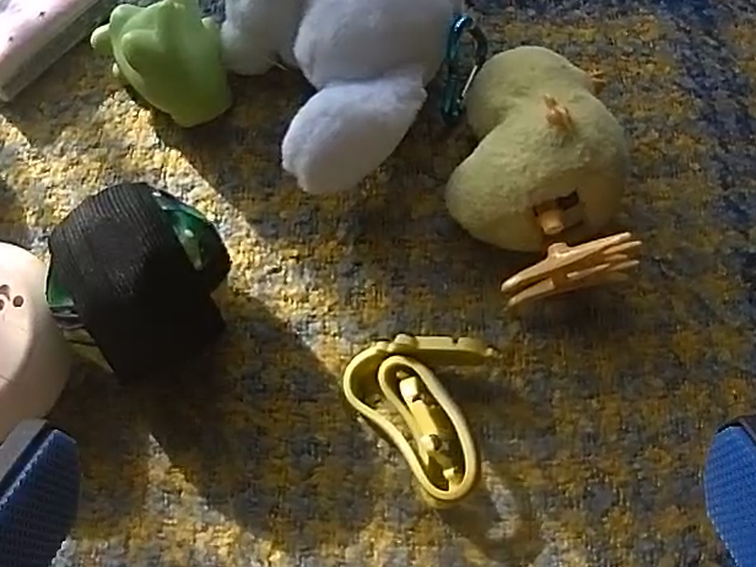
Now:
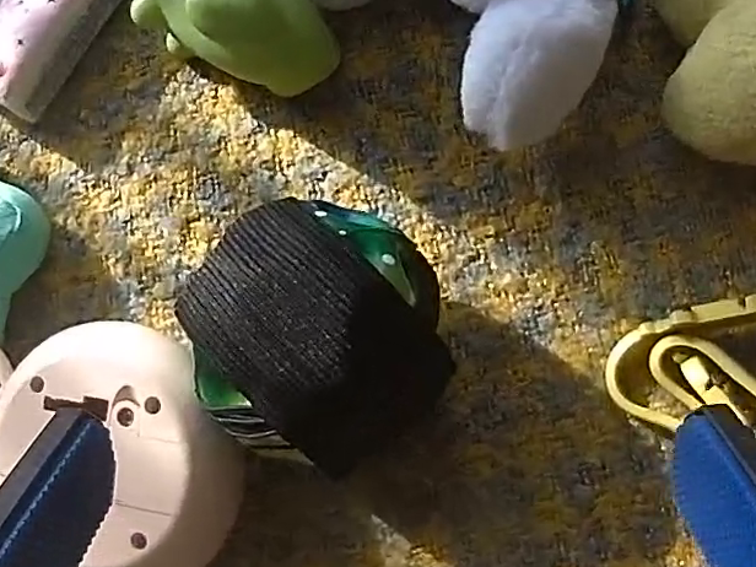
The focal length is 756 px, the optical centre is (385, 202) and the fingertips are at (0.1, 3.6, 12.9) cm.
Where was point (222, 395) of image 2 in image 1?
[59, 296]
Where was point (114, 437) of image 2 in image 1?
out of view
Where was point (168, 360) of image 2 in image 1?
[36, 270]
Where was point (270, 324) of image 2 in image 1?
[97, 249]
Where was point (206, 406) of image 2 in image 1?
[49, 305]
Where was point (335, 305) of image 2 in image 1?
[140, 248]
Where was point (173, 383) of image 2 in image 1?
[34, 287]
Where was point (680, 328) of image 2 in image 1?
[403, 350]
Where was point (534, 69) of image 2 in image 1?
[334, 134]
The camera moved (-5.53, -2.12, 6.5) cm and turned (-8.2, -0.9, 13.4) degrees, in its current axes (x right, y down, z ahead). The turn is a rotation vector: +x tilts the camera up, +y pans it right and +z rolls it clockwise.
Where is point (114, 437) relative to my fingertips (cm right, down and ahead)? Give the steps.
In image 1: out of view, so can't triangulate
Depth ≈ 16.7 cm
Right of the camera ≈ -6.5 cm
Down from the camera ≈ 5.7 cm
From the fingertips = (right, down, depth) − fingertips = (-6.5, 5.7, 16.7) − (0.1, 3.6, 12.9) = (-6.6, 2.1, 3.8) cm
Between the fingers? no
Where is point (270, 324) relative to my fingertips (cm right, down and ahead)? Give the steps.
In image 1: (97, 249)
Lens distortion: too large to triangulate
Depth ≈ 15.1 cm
Right of the camera = (x − centre x) × depth ÷ focal length = (270 − 385) × 15.1 ÷ 756 = -2.3 cm
Down from the camera = (y − centre y) × depth ÷ focal length = (324 − 202) × 15.1 ÷ 756 = 2.4 cm
From the fingertips = (right, down, depth) − fingertips = (-2.3, 2.4, 15.1) − (0.1, 3.6, 12.9) = (-2.4, -1.2, 2.2) cm
Between the fingers? no
